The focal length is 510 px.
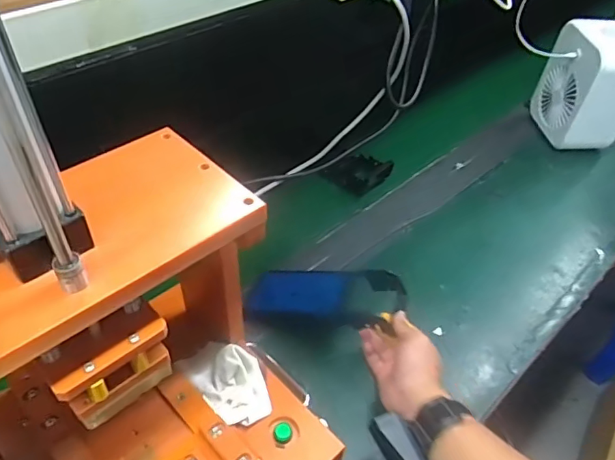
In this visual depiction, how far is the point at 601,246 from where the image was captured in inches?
35.29

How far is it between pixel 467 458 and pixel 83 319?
1.296 feet

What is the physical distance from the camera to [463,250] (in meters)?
0.83

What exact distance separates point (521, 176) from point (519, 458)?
2.176ft

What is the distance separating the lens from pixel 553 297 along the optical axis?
2.613ft

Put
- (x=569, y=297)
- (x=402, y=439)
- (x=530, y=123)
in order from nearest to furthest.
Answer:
(x=402, y=439) → (x=569, y=297) → (x=530, y=123)

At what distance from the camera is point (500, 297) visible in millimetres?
778

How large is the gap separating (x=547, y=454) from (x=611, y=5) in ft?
4.85

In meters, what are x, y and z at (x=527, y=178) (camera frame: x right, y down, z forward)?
(0.434, -0.102, 1.018)

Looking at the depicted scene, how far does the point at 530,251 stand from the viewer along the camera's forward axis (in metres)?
0.87

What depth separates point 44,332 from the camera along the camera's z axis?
0.27m

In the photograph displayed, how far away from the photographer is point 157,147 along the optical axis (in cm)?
38.7

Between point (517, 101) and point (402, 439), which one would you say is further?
point (517, 101)

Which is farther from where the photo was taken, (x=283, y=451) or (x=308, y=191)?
(x=308, y=191)

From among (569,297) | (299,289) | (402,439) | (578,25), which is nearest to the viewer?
(402,439)

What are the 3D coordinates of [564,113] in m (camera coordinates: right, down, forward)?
(0.551, -0.249, 1.105)

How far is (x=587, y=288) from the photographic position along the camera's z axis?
0.82 m

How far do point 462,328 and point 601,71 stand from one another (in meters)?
0.64

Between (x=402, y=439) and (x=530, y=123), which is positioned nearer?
(x=402, y=439)

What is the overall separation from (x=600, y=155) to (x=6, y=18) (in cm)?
113.4

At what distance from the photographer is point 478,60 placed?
1129mm

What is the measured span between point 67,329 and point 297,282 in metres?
0.41

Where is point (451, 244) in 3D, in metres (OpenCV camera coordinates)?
(0.236, 0.024, 0.843)
